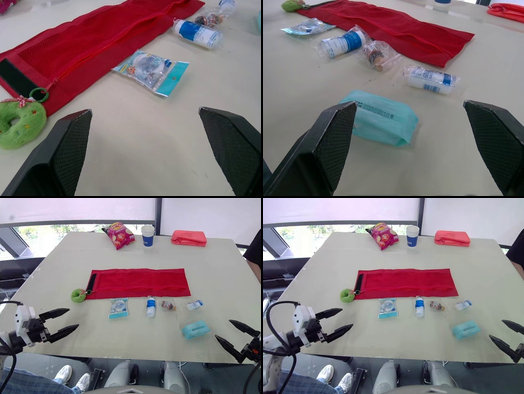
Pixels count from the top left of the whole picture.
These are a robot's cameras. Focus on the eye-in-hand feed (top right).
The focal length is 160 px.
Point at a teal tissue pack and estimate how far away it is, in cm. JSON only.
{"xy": [379, 118], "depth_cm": 16.9}
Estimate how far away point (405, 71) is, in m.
0.244
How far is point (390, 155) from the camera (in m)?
0.159
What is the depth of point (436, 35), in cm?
35.1
